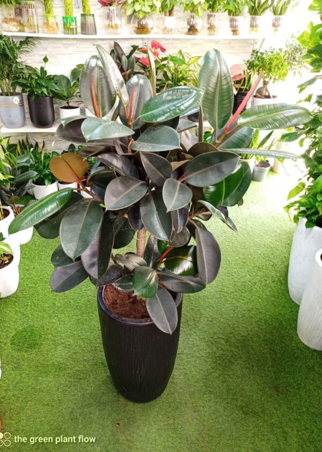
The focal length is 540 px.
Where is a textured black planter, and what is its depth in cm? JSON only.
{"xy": [138, 352], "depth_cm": 209.0}
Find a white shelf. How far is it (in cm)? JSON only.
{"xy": [136, 36], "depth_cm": 348.6}
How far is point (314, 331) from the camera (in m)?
2.46
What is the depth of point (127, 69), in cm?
342.2
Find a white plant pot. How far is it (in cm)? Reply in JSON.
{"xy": [22, 233], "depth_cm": 314.3}
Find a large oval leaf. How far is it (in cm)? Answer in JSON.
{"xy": [215, 88], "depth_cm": 168.9}
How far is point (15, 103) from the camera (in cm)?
342.7
